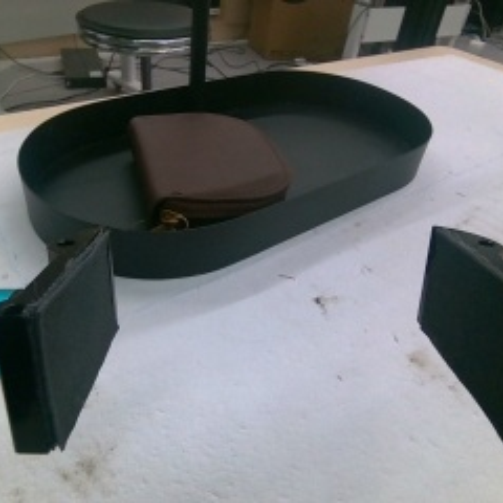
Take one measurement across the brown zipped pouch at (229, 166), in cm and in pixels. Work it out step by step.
Physical span ≈ 8.4 cm
Opposite edges: (137, 166), (286, 166)
Apparent span = 286 - 137 = 149 px
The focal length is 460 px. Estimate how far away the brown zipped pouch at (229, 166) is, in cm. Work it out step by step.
Distance from the camera = focal length * physical span / apparent span = 460 * 8.4 / 149 = 25.9 cm
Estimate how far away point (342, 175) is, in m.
0.325
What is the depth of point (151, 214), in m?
0.231
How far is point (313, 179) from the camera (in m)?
0.315
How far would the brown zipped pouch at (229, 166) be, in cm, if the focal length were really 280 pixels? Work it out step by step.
Distance from the camera = focal length * physical span / apparent span = 280 * 8.4 / 149 = 15.8 cm
